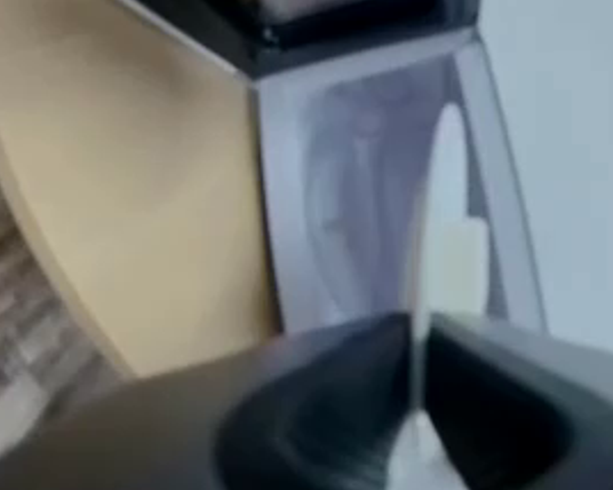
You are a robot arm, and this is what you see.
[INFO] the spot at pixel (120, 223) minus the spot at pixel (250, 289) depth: -118mm
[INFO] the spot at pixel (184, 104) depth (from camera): 269mm
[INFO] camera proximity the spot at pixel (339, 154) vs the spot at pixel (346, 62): The spot at pixel (346, 62)
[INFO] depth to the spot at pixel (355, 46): 278mm
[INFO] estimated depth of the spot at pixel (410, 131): 520mm
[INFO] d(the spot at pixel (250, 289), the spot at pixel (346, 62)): 233mm
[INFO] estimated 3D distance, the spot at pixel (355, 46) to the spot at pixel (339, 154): 286mm
